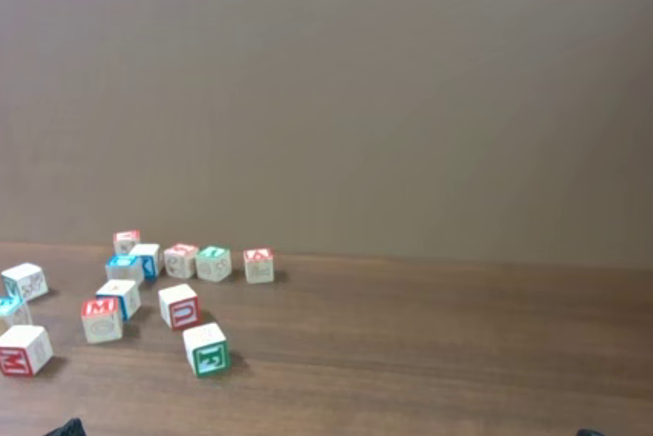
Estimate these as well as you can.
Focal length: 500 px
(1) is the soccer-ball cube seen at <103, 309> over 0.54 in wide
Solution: Yes
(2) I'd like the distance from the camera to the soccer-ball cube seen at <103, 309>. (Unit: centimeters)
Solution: 45.9
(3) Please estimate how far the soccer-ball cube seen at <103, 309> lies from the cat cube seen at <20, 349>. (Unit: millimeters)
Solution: 76
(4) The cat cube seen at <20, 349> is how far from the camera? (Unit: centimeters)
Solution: 40.5
